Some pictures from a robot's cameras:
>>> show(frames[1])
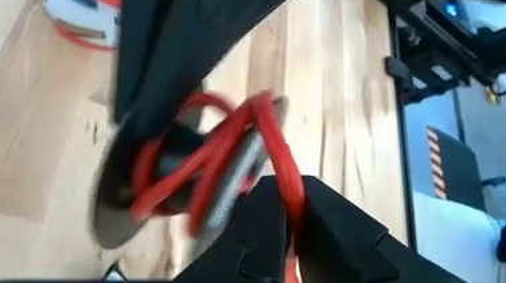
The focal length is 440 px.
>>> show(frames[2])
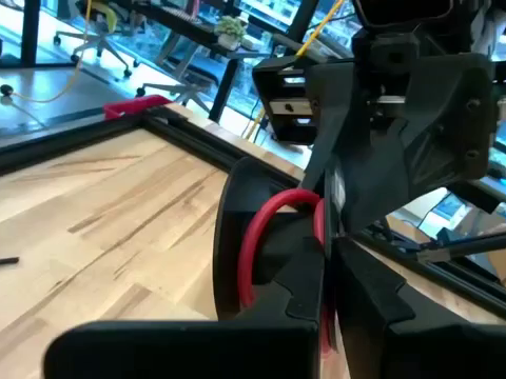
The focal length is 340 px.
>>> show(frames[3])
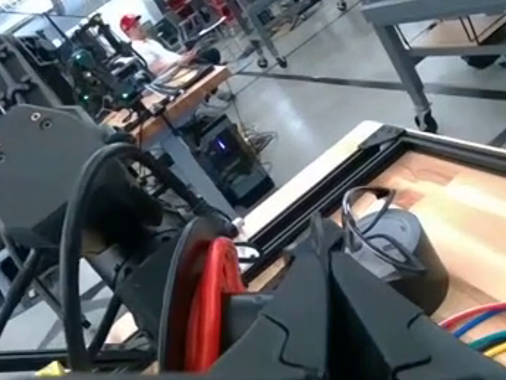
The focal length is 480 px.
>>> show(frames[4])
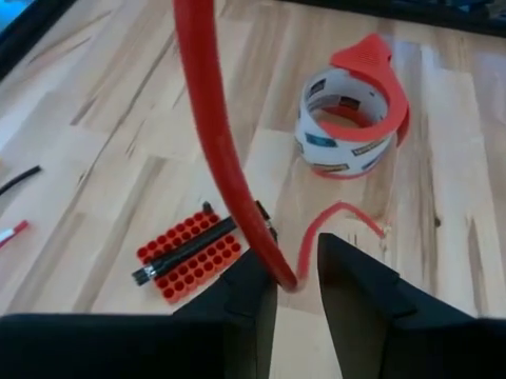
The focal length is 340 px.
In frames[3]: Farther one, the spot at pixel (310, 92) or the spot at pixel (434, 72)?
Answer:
spot at pixel (310, 92)
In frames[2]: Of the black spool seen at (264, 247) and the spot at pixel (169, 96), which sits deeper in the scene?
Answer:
spot at pixel (169, 96)
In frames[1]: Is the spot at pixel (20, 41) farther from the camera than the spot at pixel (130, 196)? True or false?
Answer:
true
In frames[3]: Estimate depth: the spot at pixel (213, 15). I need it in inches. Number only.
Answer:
206.7
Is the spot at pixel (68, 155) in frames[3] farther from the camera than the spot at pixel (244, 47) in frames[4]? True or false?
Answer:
false
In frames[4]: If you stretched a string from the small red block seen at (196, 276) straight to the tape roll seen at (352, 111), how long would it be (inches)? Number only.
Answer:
8.6
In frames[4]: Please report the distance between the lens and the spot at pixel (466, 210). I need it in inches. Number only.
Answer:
11.2
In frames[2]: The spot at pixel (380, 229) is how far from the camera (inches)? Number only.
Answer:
22.5
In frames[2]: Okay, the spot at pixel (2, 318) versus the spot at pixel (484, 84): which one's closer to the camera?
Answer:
spot at pixel (484, 84)
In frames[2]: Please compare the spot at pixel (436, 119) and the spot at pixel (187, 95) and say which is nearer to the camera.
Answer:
spot at pixel (436, 119)
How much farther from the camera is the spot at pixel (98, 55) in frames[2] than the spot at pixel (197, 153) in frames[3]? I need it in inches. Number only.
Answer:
18.5
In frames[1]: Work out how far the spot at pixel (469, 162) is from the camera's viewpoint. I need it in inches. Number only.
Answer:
94.4
